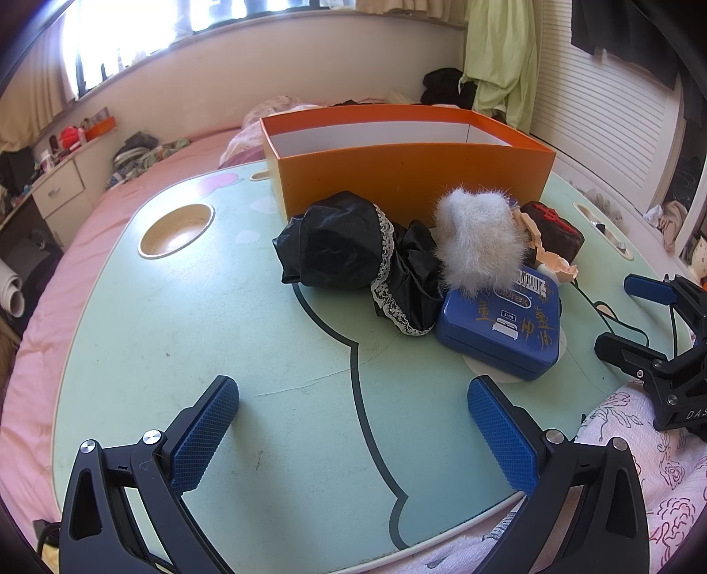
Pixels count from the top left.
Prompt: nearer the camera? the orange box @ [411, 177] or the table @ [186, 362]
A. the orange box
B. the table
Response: B. the table

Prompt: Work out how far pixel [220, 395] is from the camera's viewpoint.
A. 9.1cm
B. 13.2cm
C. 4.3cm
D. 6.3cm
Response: A. 9.1cm

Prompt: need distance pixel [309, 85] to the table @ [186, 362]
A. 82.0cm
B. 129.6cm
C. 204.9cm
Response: B. 129.6cm

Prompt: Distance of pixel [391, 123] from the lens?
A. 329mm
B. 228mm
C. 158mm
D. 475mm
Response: B. 228mm

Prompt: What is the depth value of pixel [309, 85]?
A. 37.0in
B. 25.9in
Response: A. 37.0in

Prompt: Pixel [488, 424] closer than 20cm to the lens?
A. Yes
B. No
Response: A. Yes

